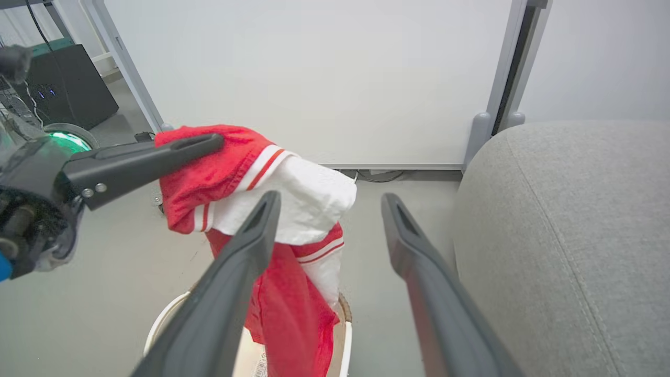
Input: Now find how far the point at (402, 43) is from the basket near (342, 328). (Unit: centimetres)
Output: 58.9 cm
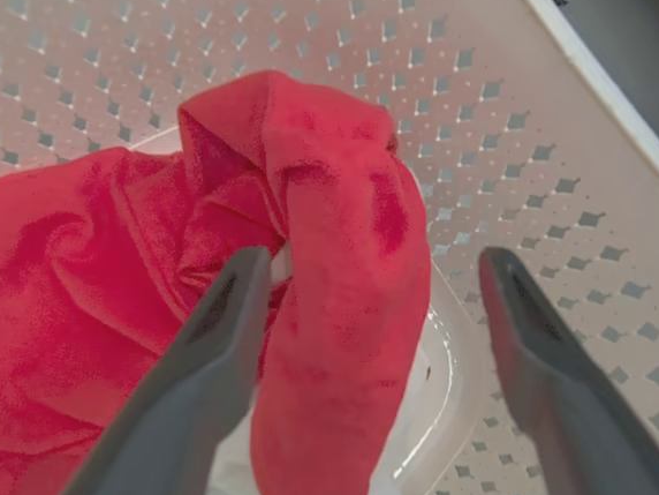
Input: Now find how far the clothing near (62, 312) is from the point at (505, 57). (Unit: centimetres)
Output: 16.2 cm
